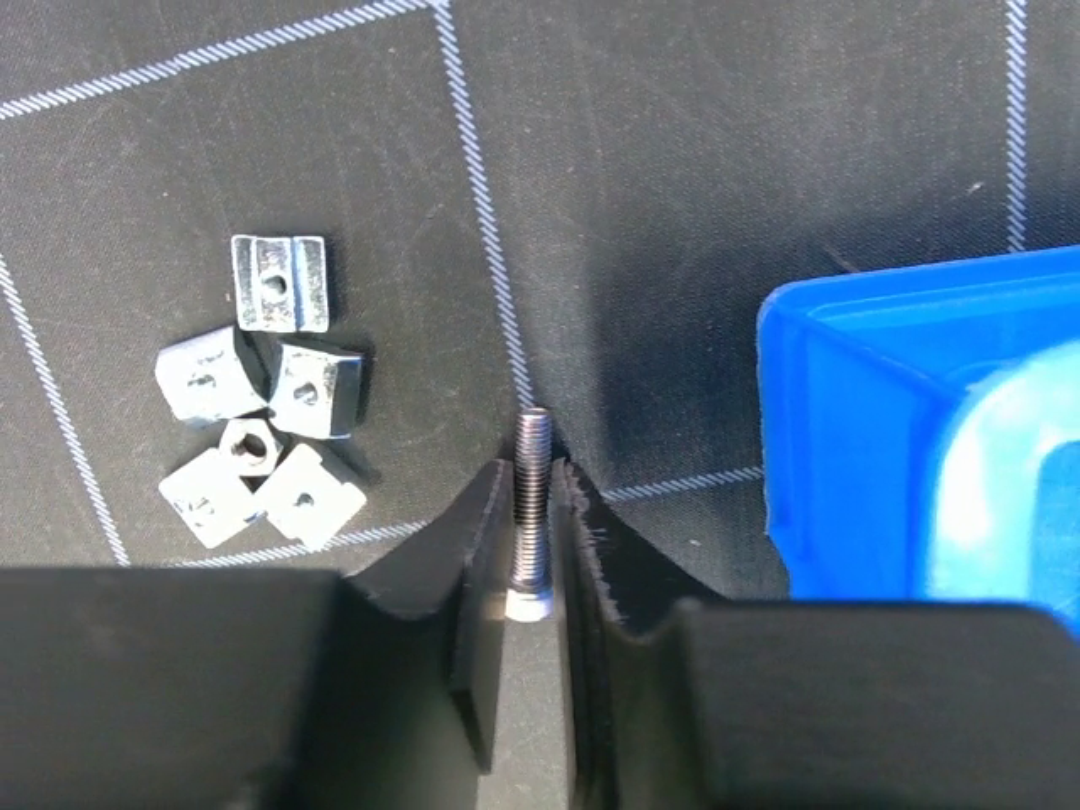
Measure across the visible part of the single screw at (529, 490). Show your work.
Physical size ≈ 5.1 cm
Endpoints: (529, 407), (529, 621)
Size in the image = 621 - 407 = 214 px
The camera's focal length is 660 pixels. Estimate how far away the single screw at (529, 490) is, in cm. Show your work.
Distance from the camera = focal length * physical size / size in the image = 660 * 5.1 / 214 = 15.7 cm
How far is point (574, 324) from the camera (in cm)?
14.1
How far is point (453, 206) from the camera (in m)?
0.135
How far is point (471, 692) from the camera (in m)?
0.071
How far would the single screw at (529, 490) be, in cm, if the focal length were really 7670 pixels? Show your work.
Distance from the camera = focal length * physical size / size in the image = 7670 * 5.1 / 214 = 182.8 cm
